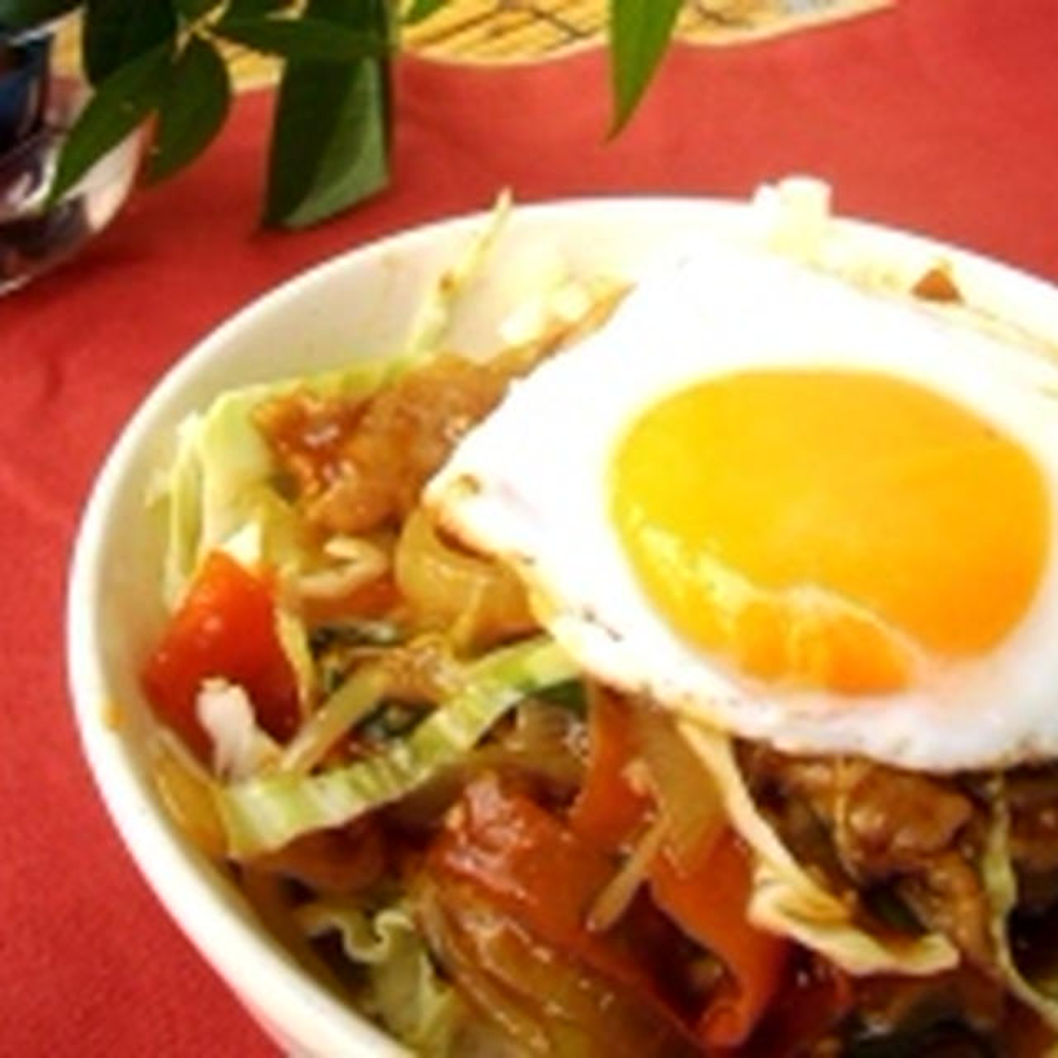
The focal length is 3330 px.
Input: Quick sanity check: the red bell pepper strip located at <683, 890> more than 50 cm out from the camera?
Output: No.
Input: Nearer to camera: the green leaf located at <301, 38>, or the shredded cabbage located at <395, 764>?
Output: The shredded cabbage, it seems.
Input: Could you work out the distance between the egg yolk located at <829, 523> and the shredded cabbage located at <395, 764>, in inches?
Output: Looks like 1.9 in.
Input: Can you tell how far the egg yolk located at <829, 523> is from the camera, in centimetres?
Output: That's 31.7 cm.
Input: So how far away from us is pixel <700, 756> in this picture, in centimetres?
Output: The camera is 31.5 cm from pixel <700, 756>.
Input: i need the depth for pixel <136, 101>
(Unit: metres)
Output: Depth: 0.441 m.
